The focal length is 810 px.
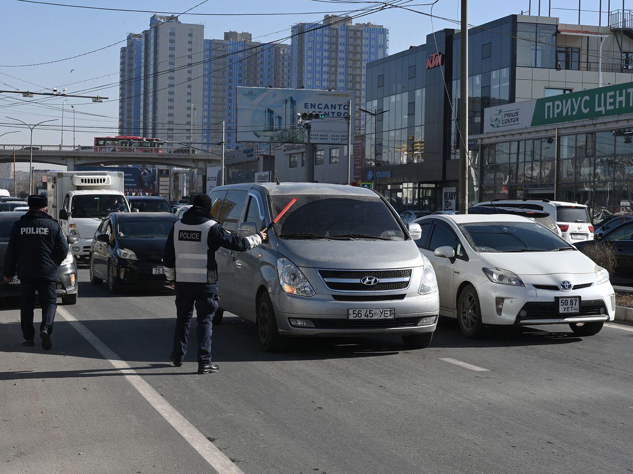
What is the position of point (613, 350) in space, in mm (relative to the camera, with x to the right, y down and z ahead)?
(3525, 1345, 9628)

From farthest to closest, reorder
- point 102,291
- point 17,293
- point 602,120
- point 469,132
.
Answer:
point 469,132 → point 602,120 → point 102,291 → point 17,293

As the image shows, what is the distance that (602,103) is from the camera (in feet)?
122

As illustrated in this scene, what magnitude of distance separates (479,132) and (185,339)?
168 ft

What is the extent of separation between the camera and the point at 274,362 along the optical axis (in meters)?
8.57

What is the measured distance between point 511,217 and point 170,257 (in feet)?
18.1

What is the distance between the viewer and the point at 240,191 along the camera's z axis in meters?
10.8

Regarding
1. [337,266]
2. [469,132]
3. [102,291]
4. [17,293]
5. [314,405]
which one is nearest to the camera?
[314,405]

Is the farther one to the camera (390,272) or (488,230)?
(488,230)

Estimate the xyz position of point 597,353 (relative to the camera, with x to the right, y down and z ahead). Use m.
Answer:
(3.26, 1.35, 9.41)

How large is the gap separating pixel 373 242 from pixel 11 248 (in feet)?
13.8

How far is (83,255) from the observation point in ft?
73.3

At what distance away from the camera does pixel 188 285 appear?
26.1 ft

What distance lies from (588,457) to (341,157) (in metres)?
74.2

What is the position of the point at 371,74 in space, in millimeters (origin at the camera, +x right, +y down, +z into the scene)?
(4775, -14114, 70123)

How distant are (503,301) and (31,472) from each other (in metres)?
6.34

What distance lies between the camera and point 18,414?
6356mm

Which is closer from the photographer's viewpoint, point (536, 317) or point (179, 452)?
point (179, 452)

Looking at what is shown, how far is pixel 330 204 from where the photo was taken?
977 centimetres

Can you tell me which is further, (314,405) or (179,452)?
(314,405)

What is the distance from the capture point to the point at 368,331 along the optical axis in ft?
28.2

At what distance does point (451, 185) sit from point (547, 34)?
1252 cm

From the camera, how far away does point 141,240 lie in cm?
1605
